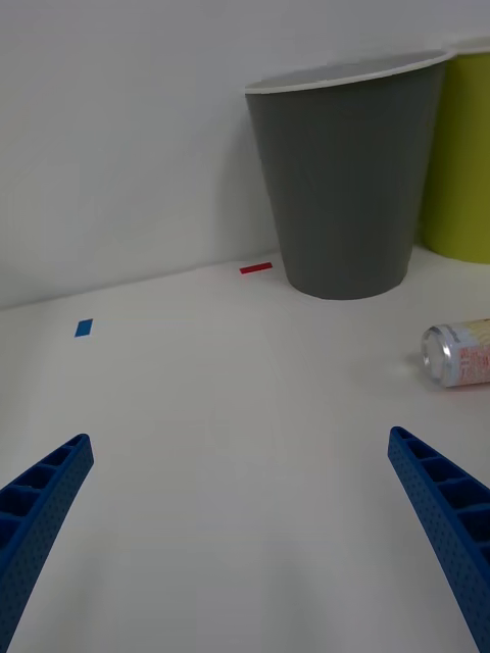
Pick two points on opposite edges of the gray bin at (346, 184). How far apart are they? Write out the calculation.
Actual span ≈ 27.9 cm
Opposite edges: (347, 62), (396, 286)
Span in pixels = √((396 − 347)² + (286 − 62)²) = 229 px
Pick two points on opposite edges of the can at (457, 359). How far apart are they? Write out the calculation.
Actual span ≈ 5.2 cm
Opposite edges: (453, 323), (461, 386)
Span in pixels = √((461 − 453)² + (386 − 323)²) = 64 px
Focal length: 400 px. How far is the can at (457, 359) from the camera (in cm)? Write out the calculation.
Distance = focal length × actual span ÷ span in pixels = 400 × 5.2 ÷ 64 = 32.5 cm
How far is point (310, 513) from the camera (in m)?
0.272
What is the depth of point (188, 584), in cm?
24.7
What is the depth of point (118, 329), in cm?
50.2
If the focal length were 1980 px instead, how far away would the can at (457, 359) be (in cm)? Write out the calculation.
Distance = focal length × actual span ÷ span in pixels = 1980 × 5.2 ÷ 64 = 160.9 cm
